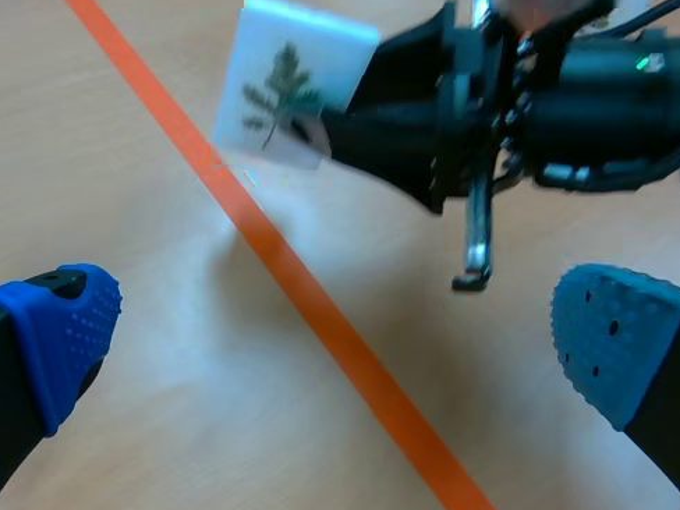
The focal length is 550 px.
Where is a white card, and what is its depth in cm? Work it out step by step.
Pixel: (296, 52)
Opposite edges: (229, 67), (348, 101)
Apparent size = sqrt((348 - 229)^2 + (101 - 67)^2) = 124 px
True size ≈ 5.4 cm
Distance from the camera = focal length * true size / apparent size = 550 * 5.4 / 124 = 24.0 cm
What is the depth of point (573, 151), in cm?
21.1
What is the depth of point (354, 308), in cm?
29.3
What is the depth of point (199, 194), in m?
0.319
